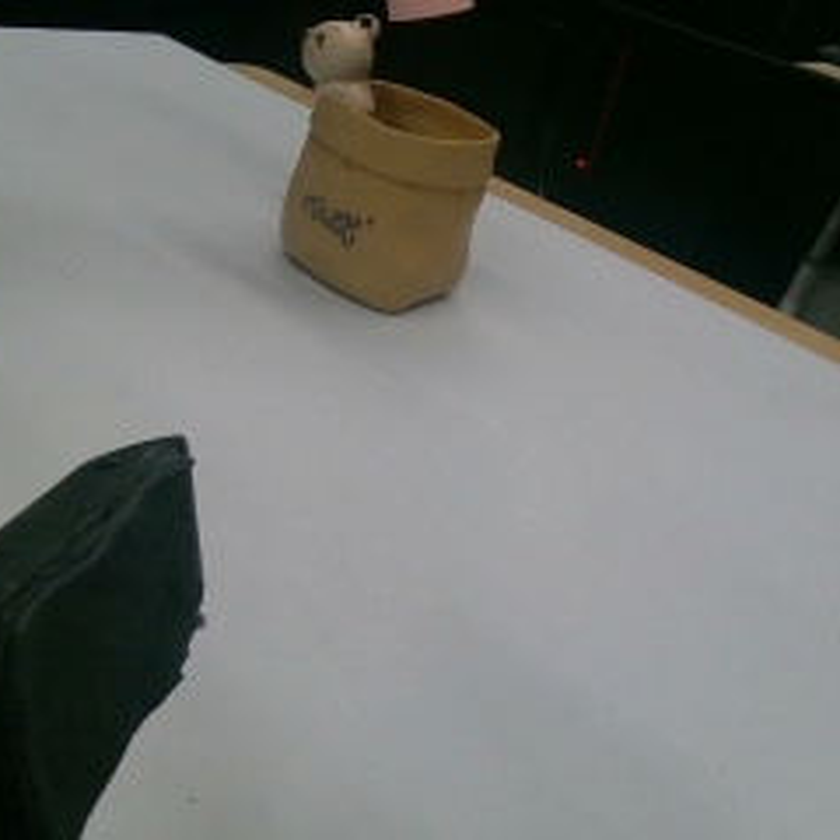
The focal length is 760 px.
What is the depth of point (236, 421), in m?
0.245
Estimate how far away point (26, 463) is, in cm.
20.7
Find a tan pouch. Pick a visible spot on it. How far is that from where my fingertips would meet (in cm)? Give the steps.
Where the fingertips would meet: at (524, 464), depth ≈ 11.2 cm
Tan pouch: at (386, 194), depth ≈ 30.0 cm
Forward = object depth - fingertip depth = 30.0 - 11.2 = 18.8 cm
Right of the fingertips ≈ -3.9 cm
Down from the fingertips ≈ -9.5 cm
Distance = √(forward² + right² + down²) = √(18.8² + (-3.9)² + (-9.5)²) = 21.4 cm
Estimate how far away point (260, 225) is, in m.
0.371
